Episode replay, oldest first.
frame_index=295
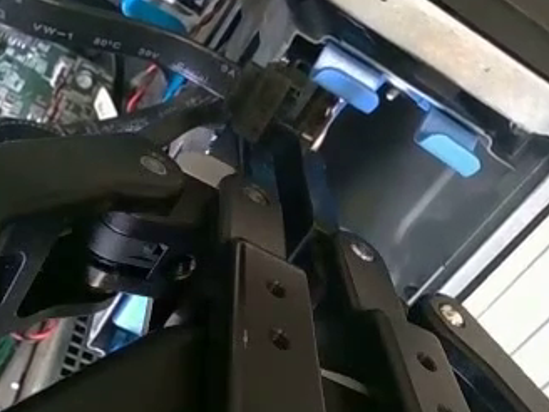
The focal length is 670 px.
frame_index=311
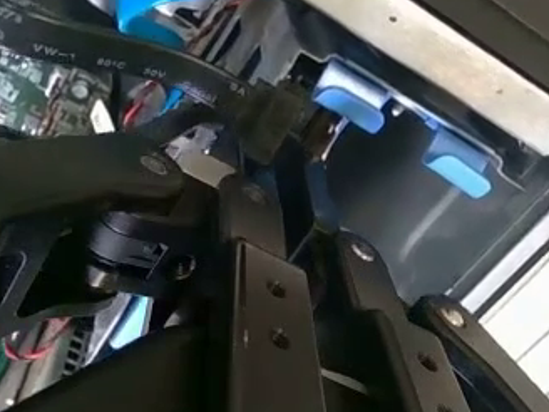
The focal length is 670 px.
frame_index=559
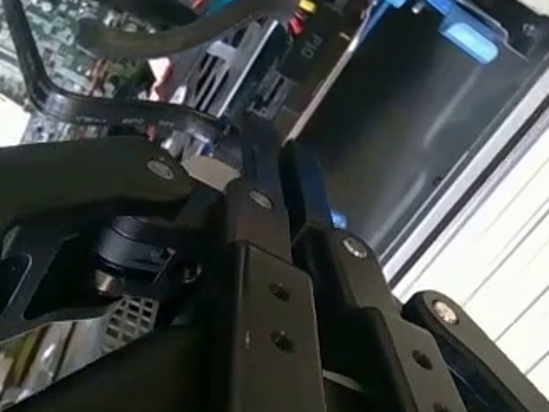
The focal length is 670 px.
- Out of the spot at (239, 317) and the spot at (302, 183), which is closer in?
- The spot at (239, 317)
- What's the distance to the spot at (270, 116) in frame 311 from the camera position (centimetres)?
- About 15.1 centimeters
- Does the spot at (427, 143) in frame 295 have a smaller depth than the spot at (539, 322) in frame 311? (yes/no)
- Yes
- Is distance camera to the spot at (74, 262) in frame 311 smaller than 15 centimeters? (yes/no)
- Yes
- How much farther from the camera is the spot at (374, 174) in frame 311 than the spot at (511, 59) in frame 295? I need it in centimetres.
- 9.9 centimeters
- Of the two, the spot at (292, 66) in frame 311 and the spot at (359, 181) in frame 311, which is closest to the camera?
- The spot at (292, 66) in frame 311
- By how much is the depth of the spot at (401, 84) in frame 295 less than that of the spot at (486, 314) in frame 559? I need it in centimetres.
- 28.2 centimeters
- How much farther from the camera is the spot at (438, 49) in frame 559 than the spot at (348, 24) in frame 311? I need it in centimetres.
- 12.7 centimeters
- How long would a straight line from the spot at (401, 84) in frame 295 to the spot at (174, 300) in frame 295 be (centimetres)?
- About 8.0 centimeters
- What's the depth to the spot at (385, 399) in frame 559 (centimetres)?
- About 9.1 centimeters
